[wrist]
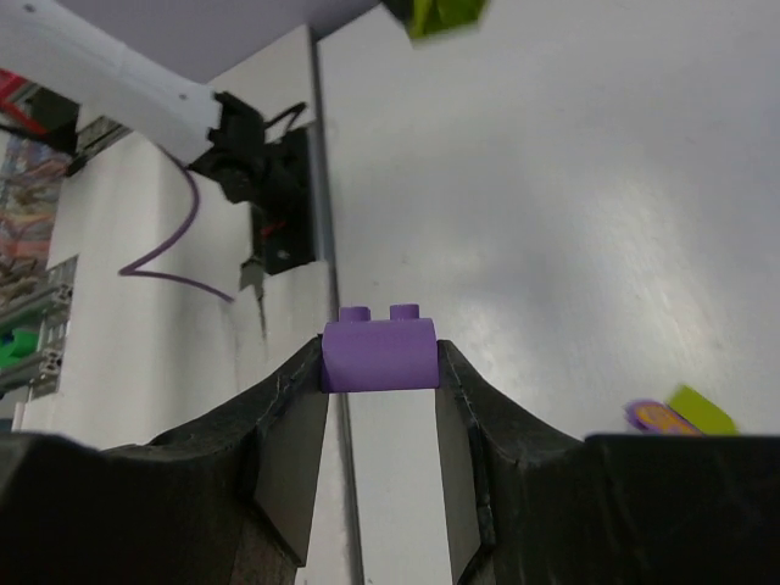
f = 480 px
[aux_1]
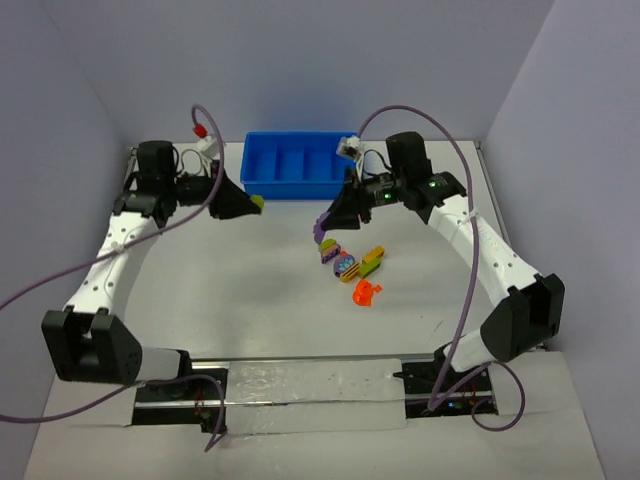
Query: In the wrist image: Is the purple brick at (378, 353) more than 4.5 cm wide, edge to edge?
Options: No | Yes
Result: No
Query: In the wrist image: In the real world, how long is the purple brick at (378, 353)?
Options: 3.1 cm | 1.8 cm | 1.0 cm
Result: 3.1 cm
